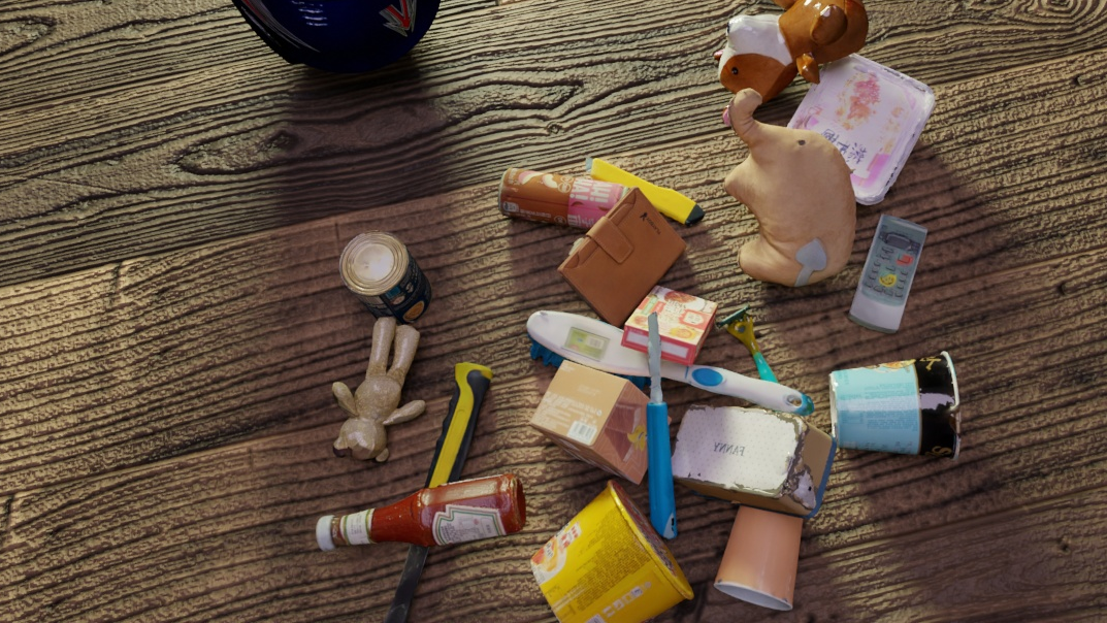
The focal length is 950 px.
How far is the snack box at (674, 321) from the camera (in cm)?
99.7
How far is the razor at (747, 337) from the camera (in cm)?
103.1
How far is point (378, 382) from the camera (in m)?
0.986
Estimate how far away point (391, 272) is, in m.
1.005
